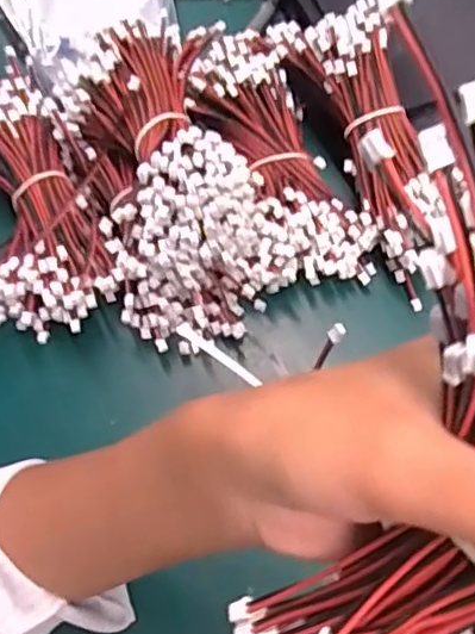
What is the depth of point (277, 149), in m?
0.43
